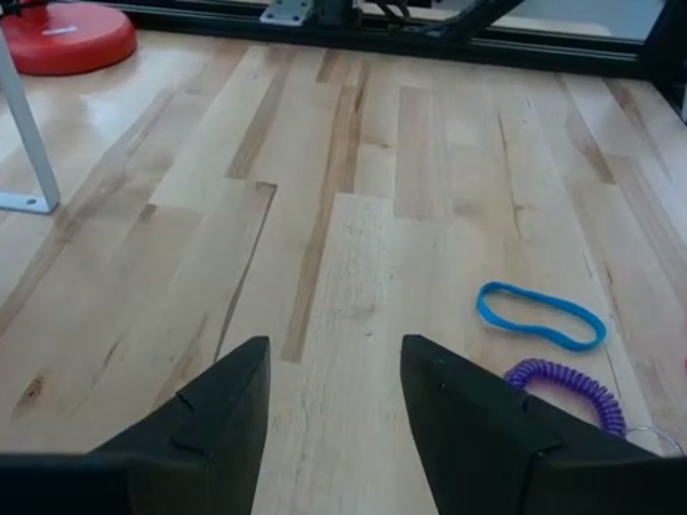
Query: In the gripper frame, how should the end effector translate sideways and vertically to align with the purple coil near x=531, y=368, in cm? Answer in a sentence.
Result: Aligning the claw with the purple coil near x=531, y=368 in the tool frame takes 11.4 centimeters right and 7.9 centimeters down.
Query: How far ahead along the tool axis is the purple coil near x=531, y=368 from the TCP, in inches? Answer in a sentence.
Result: The forward distance from the fingertips along the approach axis to the purple coil near x=531, y=368 is 4.7 inches.
